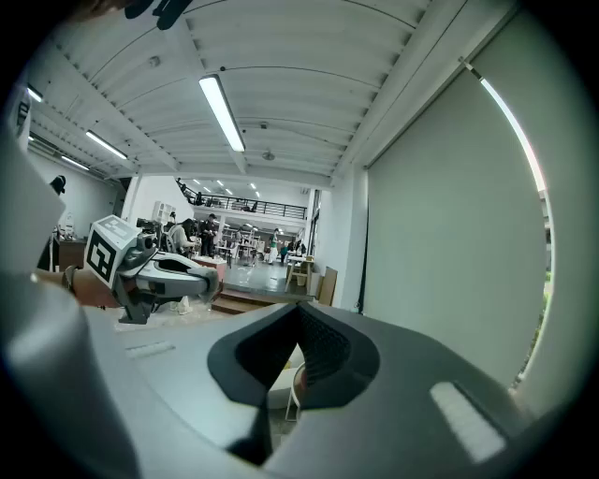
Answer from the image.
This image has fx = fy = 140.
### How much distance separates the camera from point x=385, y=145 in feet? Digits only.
4.4

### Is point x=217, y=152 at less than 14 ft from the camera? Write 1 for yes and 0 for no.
1

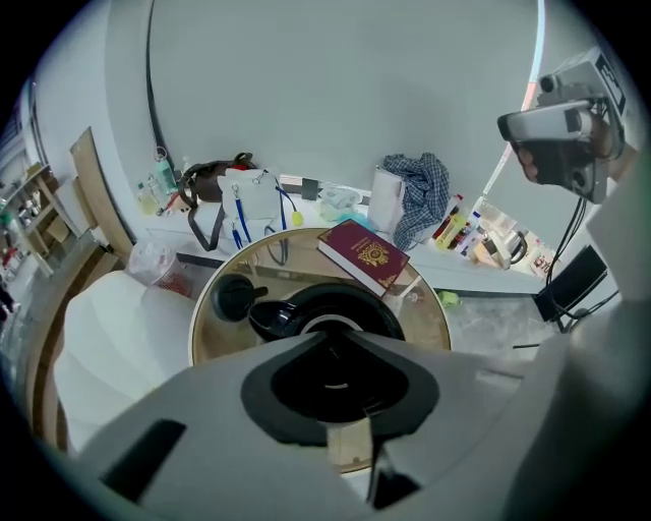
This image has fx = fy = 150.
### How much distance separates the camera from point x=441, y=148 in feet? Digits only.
1.5

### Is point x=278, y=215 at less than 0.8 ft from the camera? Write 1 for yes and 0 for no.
0

